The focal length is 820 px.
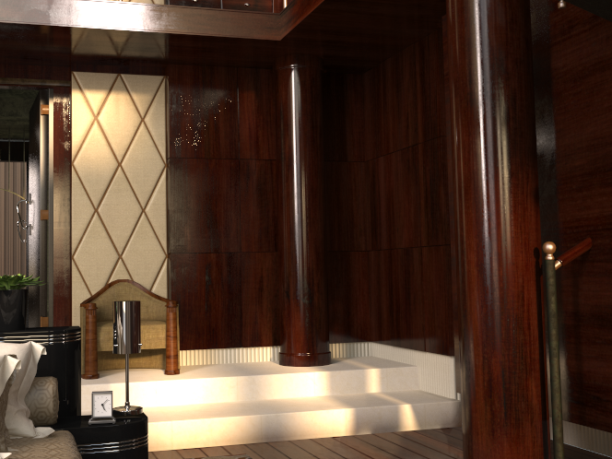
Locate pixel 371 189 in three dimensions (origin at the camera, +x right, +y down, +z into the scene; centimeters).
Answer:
(44, -27, 549)

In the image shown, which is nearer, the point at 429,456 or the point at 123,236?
the point at 429,456

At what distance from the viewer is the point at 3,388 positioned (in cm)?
224

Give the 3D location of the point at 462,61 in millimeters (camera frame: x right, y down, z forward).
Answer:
(577, -624, 3052)

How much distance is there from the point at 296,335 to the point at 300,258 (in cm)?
47

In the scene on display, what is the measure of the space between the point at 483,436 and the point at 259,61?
3032mm

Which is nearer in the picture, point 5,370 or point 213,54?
point 5,370

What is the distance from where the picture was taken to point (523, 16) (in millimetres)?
3040

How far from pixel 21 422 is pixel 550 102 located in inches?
87.1

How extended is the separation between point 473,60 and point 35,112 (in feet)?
11.2

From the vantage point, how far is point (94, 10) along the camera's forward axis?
4404mm

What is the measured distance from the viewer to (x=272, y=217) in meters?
5.36

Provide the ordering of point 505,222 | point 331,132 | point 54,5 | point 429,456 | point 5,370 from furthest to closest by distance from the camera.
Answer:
point 331,132
point 54,5
point 429,456
point 505,222
point 5,370

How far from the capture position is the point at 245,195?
5309 millimetres

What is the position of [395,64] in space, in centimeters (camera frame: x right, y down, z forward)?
(56, -103, 514)

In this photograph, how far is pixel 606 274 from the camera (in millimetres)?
2902

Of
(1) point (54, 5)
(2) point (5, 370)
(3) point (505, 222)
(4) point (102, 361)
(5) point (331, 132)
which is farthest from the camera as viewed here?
(5) point (331, 132)

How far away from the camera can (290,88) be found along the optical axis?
5.08 meters

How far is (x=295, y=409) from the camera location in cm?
426

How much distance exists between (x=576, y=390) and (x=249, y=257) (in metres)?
2.64

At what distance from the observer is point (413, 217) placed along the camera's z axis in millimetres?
4942

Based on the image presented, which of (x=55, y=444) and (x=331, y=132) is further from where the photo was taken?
(x=331, y=132)

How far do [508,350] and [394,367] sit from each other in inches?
79.0
